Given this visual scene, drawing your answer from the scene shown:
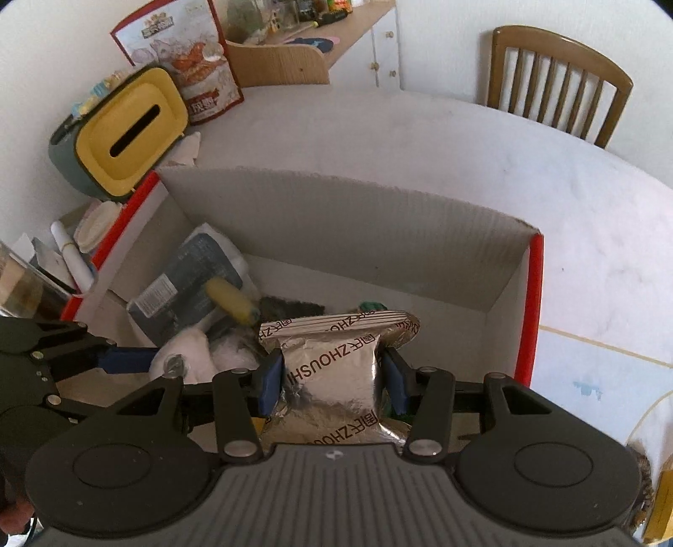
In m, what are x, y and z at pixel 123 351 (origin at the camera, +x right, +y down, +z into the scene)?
(-0.134, 0.045, 0.163)

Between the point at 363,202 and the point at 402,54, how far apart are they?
976mm

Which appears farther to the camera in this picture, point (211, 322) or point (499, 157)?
point (499, 157)

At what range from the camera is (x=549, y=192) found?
0.888 feet

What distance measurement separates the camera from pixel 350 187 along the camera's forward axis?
0.550ft

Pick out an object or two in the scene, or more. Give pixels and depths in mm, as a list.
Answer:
- crinkly silver foil snack packet [332, 378]: 120 mm

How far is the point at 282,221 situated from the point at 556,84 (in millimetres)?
952

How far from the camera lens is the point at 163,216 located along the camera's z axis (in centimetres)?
22.9

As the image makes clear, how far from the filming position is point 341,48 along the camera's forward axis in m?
0.46

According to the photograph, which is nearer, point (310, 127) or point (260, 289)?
point (260, 289)

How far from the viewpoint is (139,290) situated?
221 mm

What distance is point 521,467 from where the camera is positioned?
0.04 metres

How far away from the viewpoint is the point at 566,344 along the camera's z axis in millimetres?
201

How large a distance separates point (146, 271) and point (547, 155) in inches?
17.35

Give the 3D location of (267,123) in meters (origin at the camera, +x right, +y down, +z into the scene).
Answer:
(-0.092, -0.219, 0.391)

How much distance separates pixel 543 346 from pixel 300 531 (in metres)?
0.24

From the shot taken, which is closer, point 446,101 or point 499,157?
point 499,157

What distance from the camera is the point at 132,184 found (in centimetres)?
34.3
